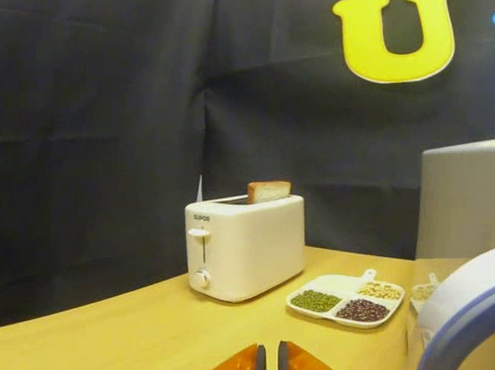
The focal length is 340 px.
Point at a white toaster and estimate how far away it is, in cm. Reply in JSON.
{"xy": [242, 237], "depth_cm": 48.1}
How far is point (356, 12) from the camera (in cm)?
69.4
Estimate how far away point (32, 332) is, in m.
0.379
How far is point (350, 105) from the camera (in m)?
0.740
